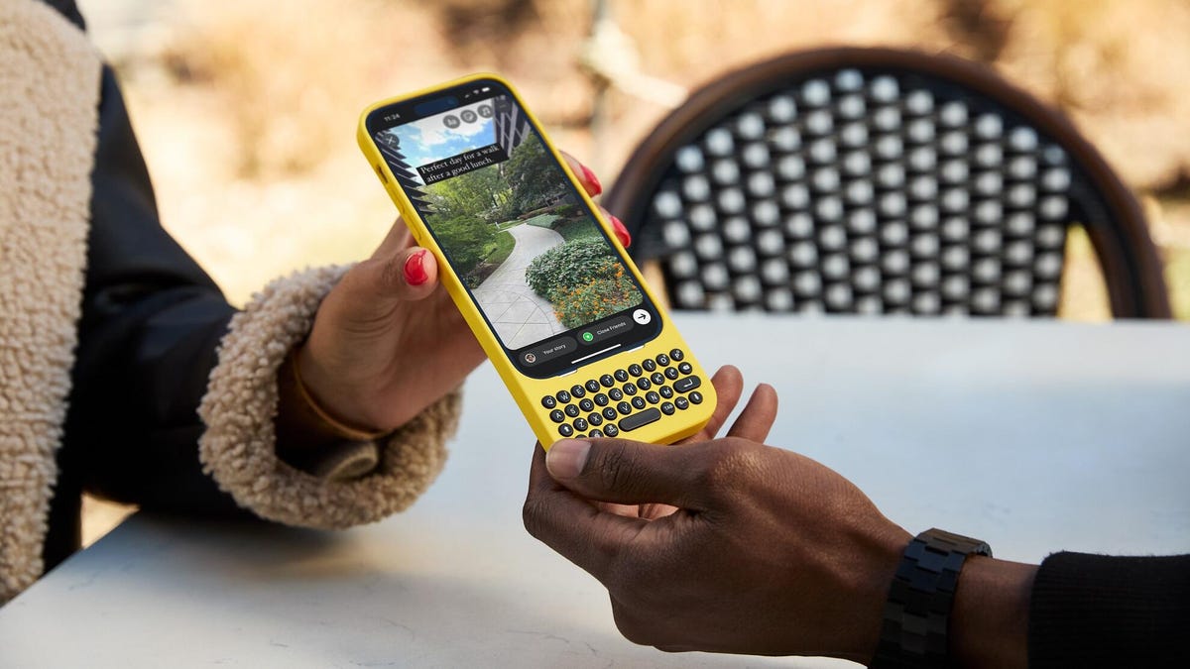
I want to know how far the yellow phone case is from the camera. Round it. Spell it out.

Sixty-nine centimetres

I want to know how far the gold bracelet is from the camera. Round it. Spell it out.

Seventy-six centimetres

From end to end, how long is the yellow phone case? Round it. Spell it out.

Eighteen centimetres

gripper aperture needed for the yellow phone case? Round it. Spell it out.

Seven centimetres

